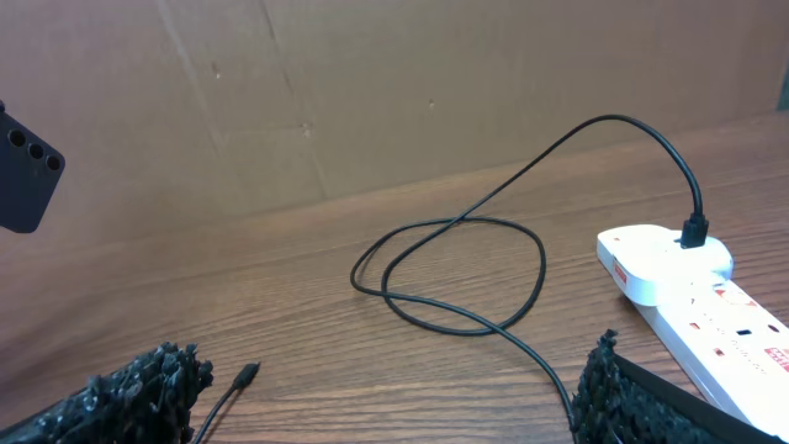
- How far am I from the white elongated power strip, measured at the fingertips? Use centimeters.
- 26.3 cm
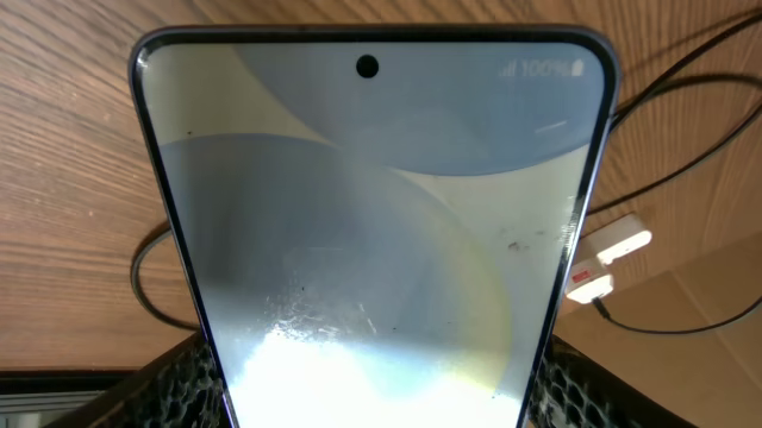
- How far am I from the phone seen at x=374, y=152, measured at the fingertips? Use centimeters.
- 5.5 cm
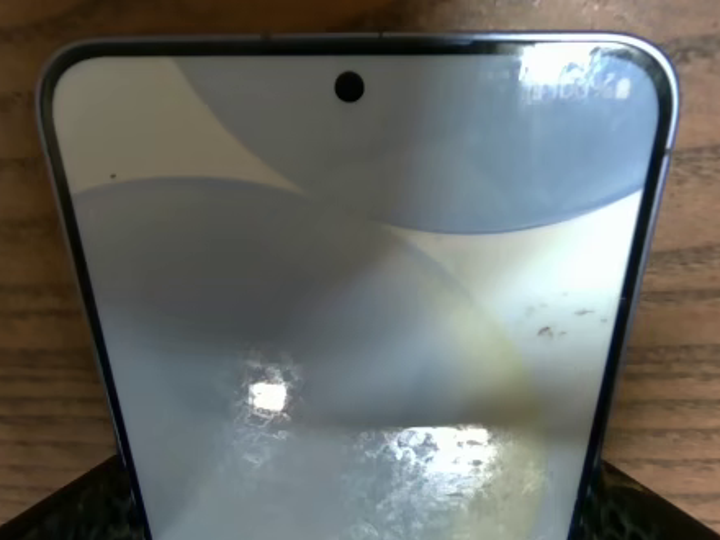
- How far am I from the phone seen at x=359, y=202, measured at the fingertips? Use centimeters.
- 5.4 cm
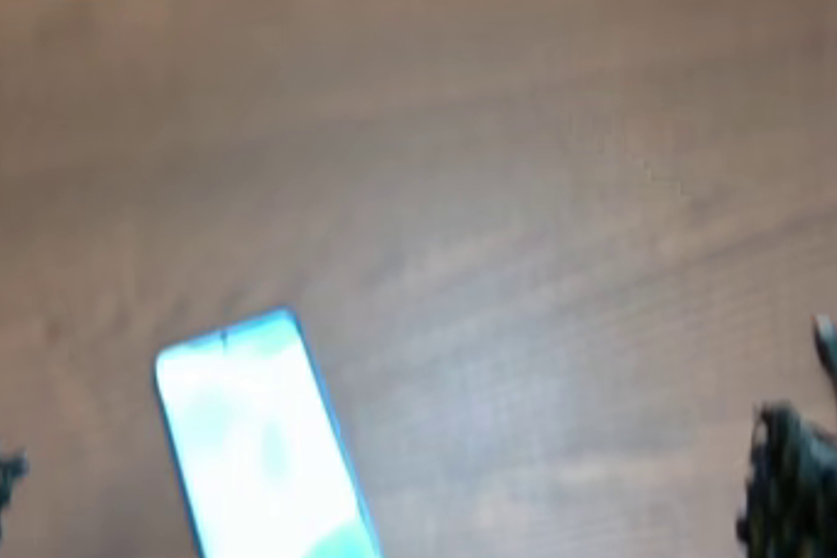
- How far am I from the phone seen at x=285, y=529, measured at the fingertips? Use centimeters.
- 29.7 cm
